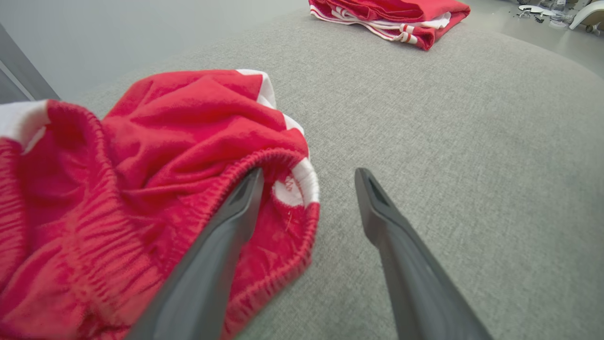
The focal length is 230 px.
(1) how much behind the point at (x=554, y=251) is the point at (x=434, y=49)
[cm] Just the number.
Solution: 14.5
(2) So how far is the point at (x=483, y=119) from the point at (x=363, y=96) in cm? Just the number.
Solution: 9.9
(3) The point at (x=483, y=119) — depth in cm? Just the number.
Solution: 18.4
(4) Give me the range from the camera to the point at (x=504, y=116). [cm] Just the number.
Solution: 18.8
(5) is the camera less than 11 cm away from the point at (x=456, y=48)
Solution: no
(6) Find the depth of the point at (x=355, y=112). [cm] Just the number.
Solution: 18.0
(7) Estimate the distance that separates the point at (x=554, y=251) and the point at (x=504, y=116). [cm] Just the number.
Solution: 11.6
